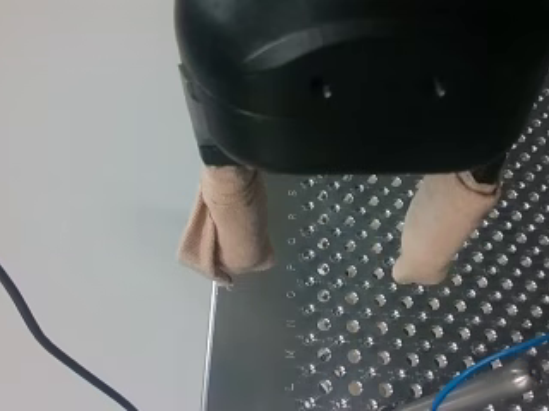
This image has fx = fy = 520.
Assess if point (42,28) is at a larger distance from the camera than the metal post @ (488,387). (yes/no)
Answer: yes
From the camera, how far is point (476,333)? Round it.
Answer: 36 cm
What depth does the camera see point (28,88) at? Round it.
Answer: 40 cm
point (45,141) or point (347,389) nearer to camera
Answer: point (347,389)
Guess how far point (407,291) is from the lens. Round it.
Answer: 36 cm
